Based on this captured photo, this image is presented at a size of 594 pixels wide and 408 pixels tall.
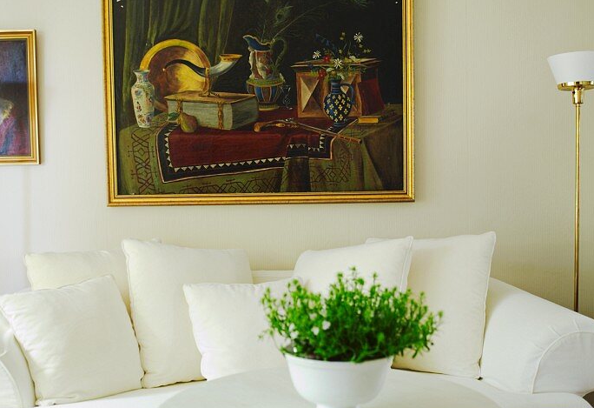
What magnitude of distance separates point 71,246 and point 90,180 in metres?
0.34

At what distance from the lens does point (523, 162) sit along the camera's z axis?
10.9 feet

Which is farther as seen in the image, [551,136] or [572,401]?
[551,136]

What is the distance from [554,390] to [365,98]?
158cm

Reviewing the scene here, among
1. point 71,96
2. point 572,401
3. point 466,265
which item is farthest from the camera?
point 71,96

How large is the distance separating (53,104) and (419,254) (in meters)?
1.87

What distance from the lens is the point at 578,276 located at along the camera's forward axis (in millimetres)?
3235

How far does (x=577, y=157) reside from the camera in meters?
3.14

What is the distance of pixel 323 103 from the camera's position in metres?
3.23

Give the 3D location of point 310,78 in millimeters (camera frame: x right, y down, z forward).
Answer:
(63, -602, 3222)

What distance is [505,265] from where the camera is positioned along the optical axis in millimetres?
3366

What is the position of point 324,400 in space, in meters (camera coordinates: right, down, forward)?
(0.06, 0.44, 1.46)

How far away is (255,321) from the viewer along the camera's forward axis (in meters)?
2.53

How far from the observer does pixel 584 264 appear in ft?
11.1

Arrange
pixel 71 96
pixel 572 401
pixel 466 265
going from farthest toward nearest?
pixel 71 96
pixel 466 265
pixel 572 401

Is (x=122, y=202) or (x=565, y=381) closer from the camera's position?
(x=565, y=381)

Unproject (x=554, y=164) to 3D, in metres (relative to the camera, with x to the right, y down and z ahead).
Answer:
(1.27, -0.19, 3.34)

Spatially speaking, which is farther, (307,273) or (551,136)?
(551,136)

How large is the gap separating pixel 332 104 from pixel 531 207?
1115mm

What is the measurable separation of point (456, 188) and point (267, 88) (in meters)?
1.05

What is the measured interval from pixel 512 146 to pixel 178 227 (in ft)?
5.56

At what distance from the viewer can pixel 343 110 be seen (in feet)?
10.6

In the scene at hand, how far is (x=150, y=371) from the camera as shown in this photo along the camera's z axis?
2562 millimetres
